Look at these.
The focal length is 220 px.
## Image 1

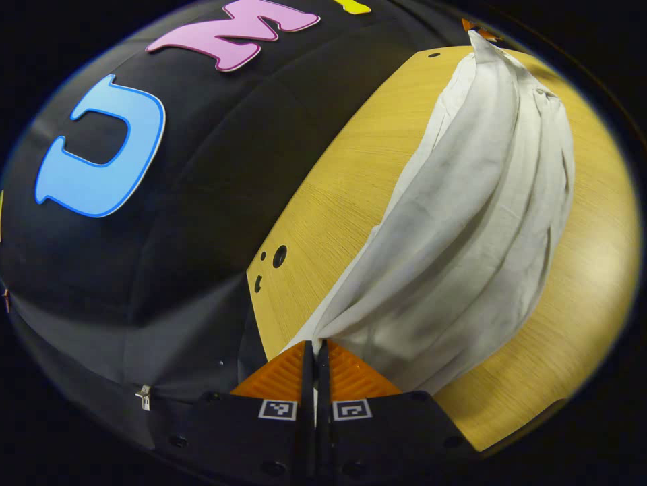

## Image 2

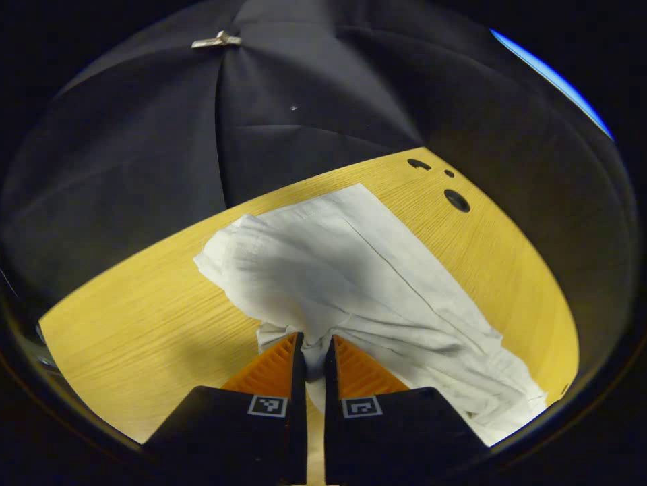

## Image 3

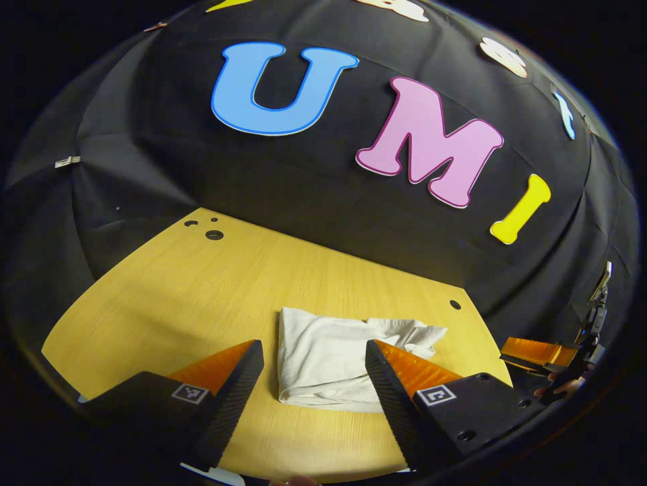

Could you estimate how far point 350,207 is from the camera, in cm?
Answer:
55.8
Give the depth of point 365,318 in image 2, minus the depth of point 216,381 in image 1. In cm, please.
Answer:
-28.9
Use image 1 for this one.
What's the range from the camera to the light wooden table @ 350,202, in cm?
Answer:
35.7
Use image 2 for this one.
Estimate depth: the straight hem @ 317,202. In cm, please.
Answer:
23.7
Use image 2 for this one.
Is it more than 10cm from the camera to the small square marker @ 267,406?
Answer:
no
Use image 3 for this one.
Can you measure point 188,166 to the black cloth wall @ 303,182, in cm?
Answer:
33.8
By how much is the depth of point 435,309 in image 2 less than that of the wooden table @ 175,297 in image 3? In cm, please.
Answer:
20.1
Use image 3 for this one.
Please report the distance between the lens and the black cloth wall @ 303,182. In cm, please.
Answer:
51.5
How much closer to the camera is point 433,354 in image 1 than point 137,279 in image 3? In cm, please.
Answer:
22.6
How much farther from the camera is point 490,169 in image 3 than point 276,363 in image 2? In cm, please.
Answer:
30.9
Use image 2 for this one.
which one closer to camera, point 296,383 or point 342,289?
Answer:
point 296,383
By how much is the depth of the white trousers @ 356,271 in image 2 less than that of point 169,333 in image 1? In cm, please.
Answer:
23.6
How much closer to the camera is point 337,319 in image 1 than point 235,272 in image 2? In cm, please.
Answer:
2.3
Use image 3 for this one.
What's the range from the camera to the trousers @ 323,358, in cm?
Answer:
35.4
